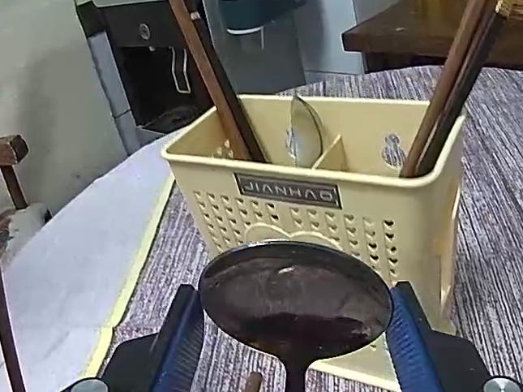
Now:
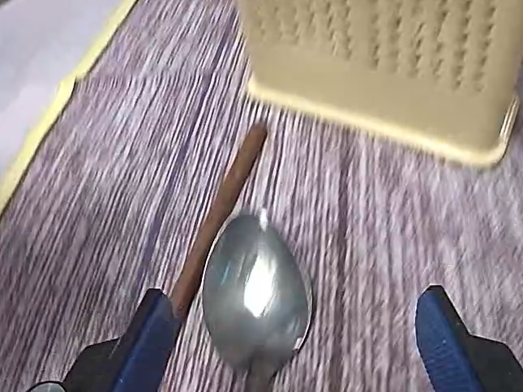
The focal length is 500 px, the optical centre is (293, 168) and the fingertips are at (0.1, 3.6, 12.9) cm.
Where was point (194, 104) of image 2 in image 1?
[206, 353]
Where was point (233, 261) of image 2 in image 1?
out of view
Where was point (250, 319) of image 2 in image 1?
out of view
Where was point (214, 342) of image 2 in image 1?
out of view
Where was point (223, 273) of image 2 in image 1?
out of view
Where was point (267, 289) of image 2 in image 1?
out of view
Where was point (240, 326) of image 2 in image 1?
out of view
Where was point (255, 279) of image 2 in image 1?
out of view
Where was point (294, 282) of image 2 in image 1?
out of view
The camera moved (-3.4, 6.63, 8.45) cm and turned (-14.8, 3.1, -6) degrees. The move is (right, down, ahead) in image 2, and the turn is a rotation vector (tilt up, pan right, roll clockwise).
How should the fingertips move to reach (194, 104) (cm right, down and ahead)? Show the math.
Match in image 1: (206, 353)
Lens distortion: too large to triangulate
Depth by eye ≈ 25.6 cm
Right of the camera = (x - centre x) * depth / focal length = (194 - 293) * 25.6 / 500 = -5.1 cm
Down from the camera = (y - centre y) * depth / focal length = (104 - 168) * 25.6 / 500 = -3.3 cm
Offset = (right, down, depth) - fingertips = (-5.1, -3.3, 25.6) - (0.1, 3.6, 12.9) = (-5.2, -6.9, 12.7) cm
Between the fingers? no
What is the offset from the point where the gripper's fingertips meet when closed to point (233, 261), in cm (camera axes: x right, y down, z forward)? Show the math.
Match in image 1: out of view, so can't triangulate
Depth by eye ≈ 15.7 cm
Right of the camera = (x - centre x) * depth / focal length = (233 - 293) * 15.7 / 500 = -1.9 cm
Down from the camera = (y - centre y) * depth / focal length = (261 - 168) * 15.7 / 500 = 2.9 cm
Offset = (right, down, depth) - fingertips = (-1.9, 2.9, 15.7) - (0.1, 3.6, 12.9) = (-2.0, -0.7, 2.8) cm
Between the fingers? no
